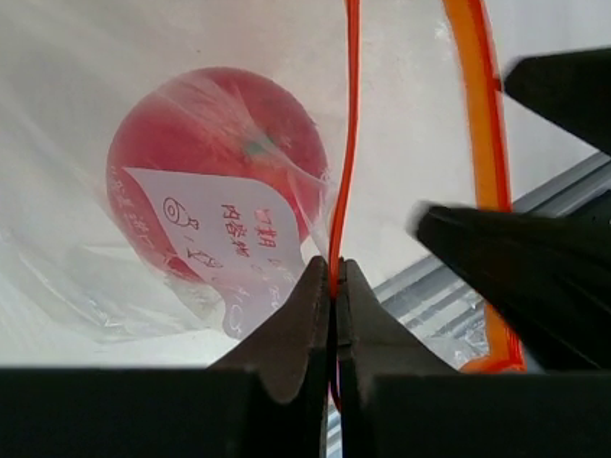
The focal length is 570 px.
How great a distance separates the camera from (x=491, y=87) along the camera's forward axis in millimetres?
185

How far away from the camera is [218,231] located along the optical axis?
0.187 meters

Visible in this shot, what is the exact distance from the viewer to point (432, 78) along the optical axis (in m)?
0.418

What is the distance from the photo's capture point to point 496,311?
5.80 inches

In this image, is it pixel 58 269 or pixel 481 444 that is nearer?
pixel 481 444

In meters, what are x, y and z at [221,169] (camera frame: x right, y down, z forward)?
(-0.026, -0.019, 0.179)

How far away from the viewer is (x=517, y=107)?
48.1 centimetres

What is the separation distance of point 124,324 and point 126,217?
17.2 centimetres

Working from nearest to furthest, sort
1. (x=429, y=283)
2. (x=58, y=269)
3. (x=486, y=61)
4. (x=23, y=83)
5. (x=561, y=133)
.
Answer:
(x=486, y=61), (x=23, y=83), (x=58, y=269), (x=429, y=283), (x=561, y=133)

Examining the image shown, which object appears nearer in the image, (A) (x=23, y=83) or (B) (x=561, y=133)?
(A) (x=23, y=83)

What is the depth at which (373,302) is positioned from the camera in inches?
4.21

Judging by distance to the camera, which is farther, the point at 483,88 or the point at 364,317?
the point at 483,88

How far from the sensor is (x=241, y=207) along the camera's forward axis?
18.1 centimetres

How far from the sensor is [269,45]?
13.45 inches

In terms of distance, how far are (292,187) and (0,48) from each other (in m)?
0.184

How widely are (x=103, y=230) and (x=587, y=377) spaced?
0.322 m

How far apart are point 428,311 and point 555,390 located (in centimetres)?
47.9

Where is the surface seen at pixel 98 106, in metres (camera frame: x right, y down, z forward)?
(-0.109, -0.065, 0.303)

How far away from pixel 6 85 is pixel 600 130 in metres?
0.266

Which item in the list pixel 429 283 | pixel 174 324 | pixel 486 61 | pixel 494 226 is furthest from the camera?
pixel 429 283

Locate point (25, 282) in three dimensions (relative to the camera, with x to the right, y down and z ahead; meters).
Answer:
(-0.150, 0.028, 0.314)

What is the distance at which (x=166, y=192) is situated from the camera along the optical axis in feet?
0.615

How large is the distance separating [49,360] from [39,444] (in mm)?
337
